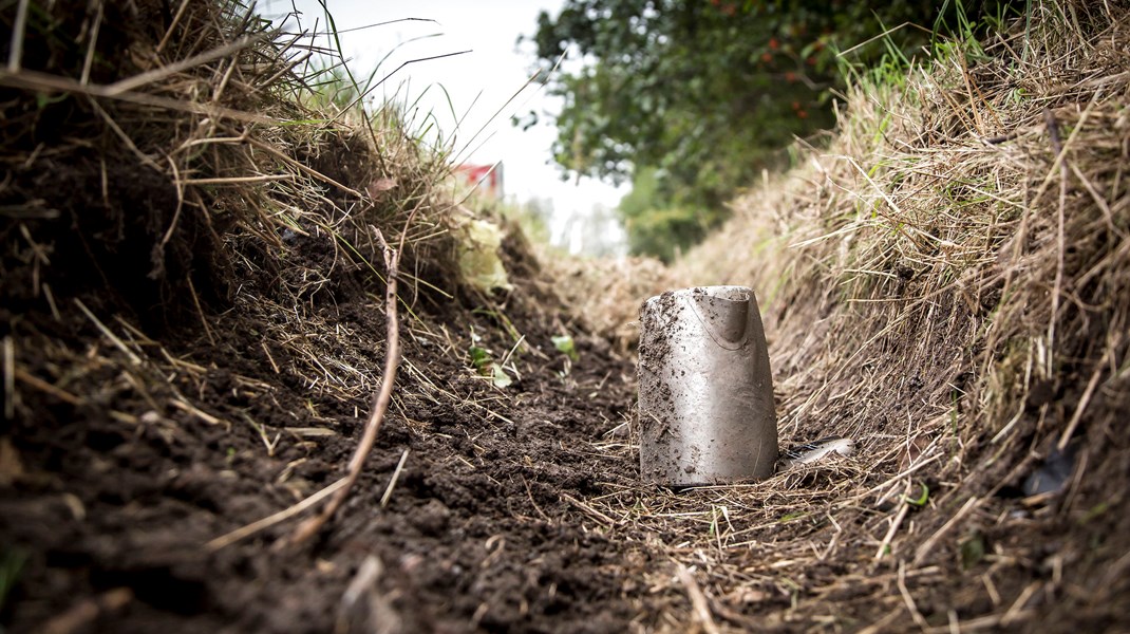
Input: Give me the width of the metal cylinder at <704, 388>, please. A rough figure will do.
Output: For the metal cylinder at <704, 388>, the width is 9 cm.
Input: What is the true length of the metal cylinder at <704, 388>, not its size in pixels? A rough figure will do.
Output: Judging from the image, the metal cylinder at <704, 388> is about 14 cm long.
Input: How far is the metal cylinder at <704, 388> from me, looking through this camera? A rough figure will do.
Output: Along the camera's viewing axis, the metal cylinder at <704, 388> is 53 cm out.
